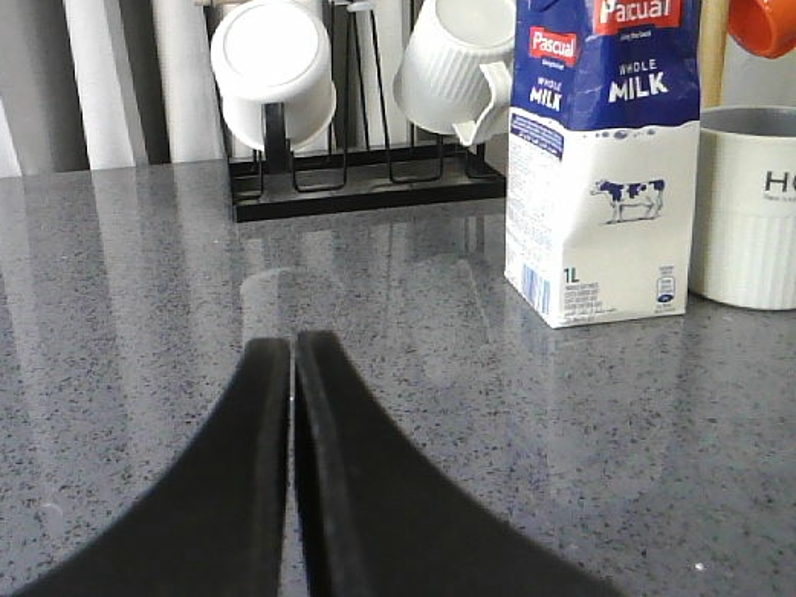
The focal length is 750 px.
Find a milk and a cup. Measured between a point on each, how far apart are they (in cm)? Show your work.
Milk: at (601, 124), depth: about 35.1 cm
Cup: at (749, 208), depth: about 37.8 cm
Difference in the image plane: about 9.3 cm
Depth difference = 37.8 - 35.1 = 2.7 cm
Straight-line distance = sqrt(difference in the image plane^2 + depth difference^2) = sqrt(9.3^2 + 2.7^2) = 9.7 cm
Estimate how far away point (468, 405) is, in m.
0.336
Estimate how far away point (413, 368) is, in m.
0.367
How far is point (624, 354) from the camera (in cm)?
36.6
